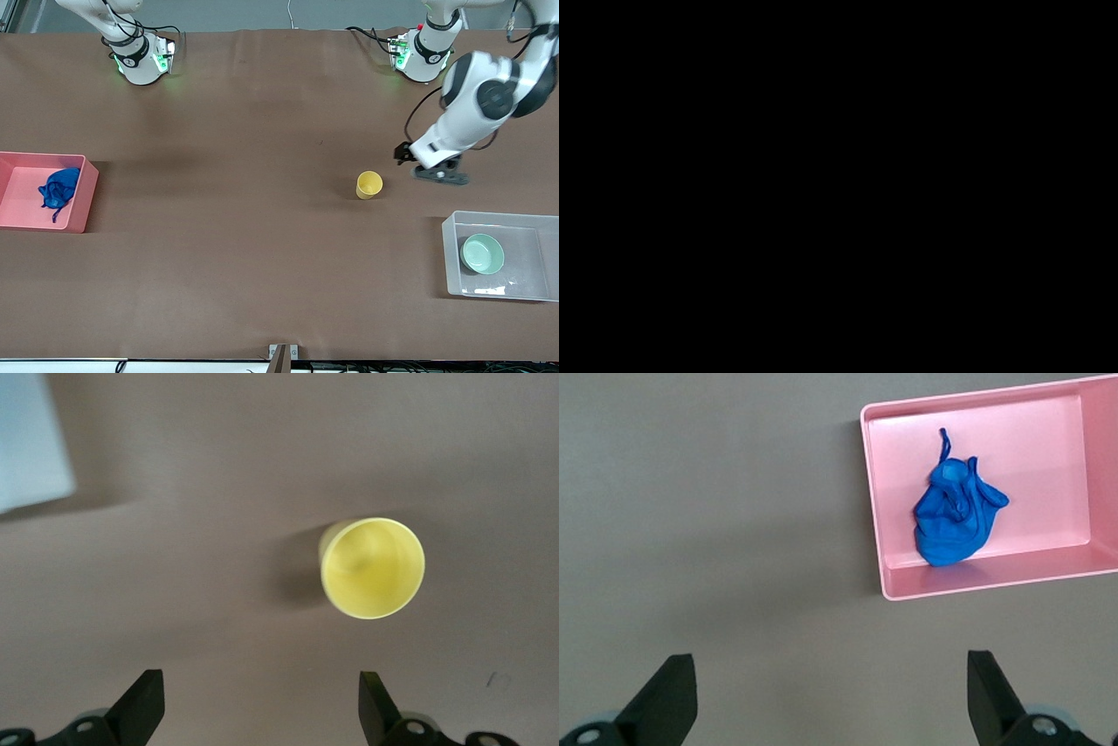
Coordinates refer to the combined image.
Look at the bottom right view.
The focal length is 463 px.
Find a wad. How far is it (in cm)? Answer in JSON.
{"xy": [955, 513], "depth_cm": 61.1}
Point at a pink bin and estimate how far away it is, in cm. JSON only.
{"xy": [1001, 411], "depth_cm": 63.5}
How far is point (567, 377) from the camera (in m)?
0.630
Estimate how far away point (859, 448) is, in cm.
64.5
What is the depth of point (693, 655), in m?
0.680
